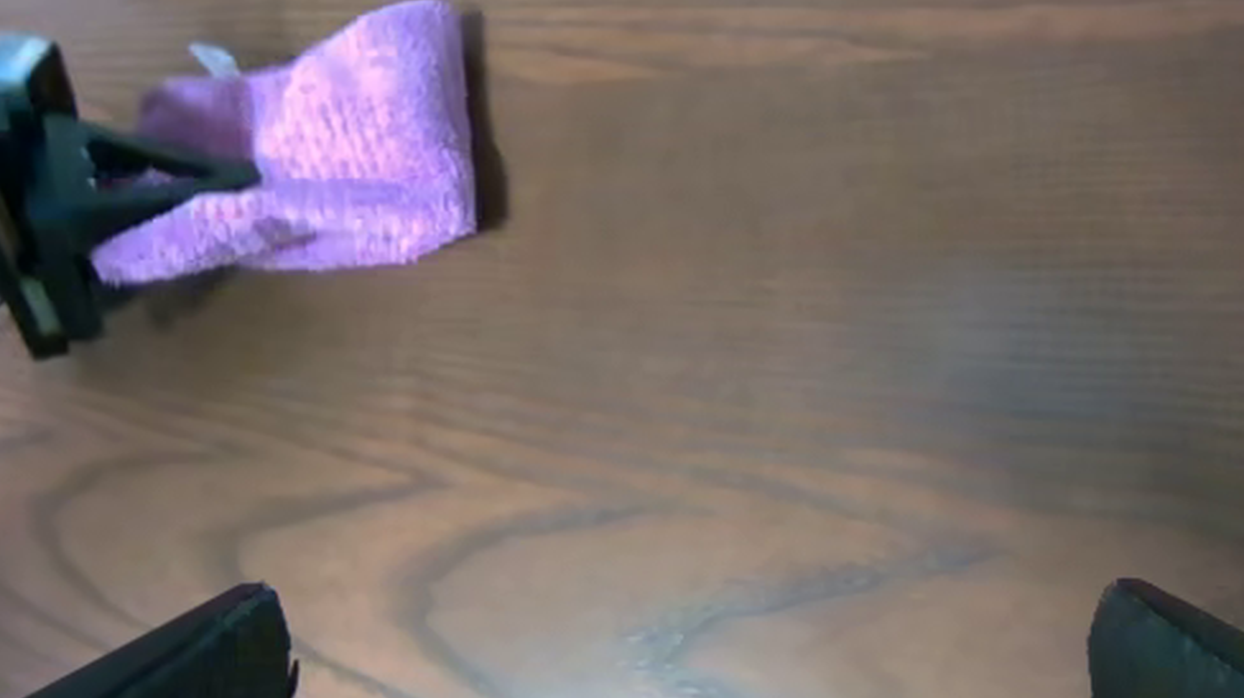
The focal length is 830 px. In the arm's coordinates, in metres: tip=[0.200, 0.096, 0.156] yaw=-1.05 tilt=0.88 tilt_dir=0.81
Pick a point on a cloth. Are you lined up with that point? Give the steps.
Cloth: pixel (345, 121)
Spot straight below the gripper: (866, 685)
Offset right in the picture ≈ -0.198 m
Offset up in the picture ≈ 0.223 m
Picture right, in the arm's axes = (cos(yaw), sin(yaw)) = (cos(-1.05), sin(-1.05)) = (0.498, -0.867)
Picture up, in the arm's axes = (-sin(yaw), cos(yaw)) = (0.867, 0.498)
Move = offset right × picture right + offset up × picture up = -0.198 × (0.498, -0.867) + 0.223 × (0.867, 0.498) = (0.095, 0.283) m
Target = tip + move = (0.200, 0.096) + (0.095, 0.283) = (0.295, 0.379) m
Distance to move = √(0.095² + 0.283²) = 0.299 m
Lined up (within 0.02 m)? 0.299 ≥ 0.02, so no
